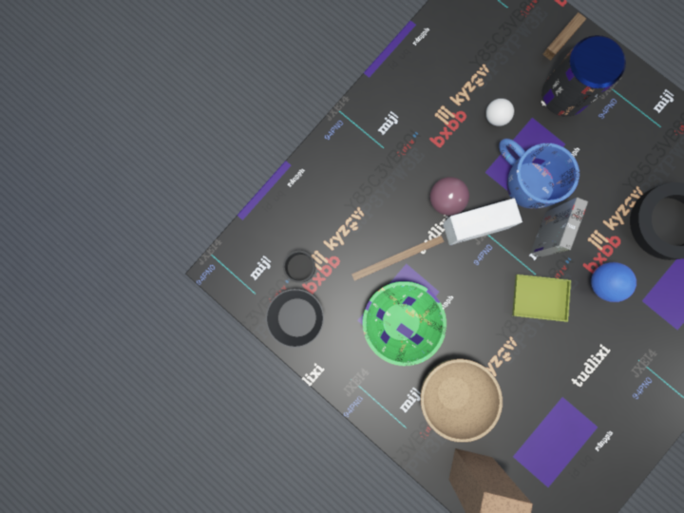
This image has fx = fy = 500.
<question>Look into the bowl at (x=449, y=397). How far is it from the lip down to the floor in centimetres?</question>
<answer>5.5</answer>
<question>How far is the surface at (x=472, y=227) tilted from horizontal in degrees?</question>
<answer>0</answer>
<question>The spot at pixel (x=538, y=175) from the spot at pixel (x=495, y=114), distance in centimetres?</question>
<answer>11.4</answer>
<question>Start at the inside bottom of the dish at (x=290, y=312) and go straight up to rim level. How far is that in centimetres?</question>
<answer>2.6</answer>
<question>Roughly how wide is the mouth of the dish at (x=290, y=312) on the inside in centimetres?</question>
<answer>8.2</answer>
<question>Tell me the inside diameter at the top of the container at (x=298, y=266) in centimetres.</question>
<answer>4.2</answer>
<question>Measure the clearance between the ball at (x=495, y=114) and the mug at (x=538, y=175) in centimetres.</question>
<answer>3.3</answer>
